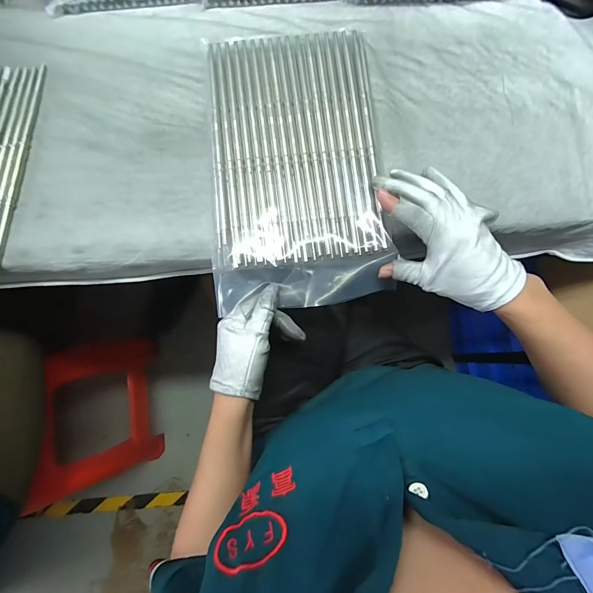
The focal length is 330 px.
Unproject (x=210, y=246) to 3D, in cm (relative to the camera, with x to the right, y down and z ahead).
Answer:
(-8.9, -5.2, 33.8)

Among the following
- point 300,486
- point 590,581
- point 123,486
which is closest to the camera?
point 590,581

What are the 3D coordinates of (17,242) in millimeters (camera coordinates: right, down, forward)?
(-294, -56, 344)

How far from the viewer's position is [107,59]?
1.275ft

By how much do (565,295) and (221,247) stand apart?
58.0 cm

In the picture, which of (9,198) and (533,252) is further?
(533,252)

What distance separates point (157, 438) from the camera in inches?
40.18

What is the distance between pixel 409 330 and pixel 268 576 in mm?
991

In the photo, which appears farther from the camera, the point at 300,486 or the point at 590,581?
the point at 300,486

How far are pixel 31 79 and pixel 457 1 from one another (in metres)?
0.517

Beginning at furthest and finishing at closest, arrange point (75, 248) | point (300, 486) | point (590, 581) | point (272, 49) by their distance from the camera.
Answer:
point (272, 49), point (75, 248), point (300, 486), point (590, 581)

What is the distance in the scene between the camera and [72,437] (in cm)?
79.7

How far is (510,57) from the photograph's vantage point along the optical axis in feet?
1.254

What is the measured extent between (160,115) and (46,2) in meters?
0.207

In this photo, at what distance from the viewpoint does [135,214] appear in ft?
1.133

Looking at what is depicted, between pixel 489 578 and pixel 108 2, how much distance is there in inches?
24.85

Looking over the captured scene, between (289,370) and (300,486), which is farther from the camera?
(289,370)

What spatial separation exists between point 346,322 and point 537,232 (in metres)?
0.230

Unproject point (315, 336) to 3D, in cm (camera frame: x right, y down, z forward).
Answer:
(2.4, 5.0, 40.2)

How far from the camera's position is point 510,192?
0.345m

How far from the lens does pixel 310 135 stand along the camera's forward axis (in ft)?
1.144

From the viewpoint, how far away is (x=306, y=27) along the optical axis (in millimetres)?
387

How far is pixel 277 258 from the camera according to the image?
1.060 ft
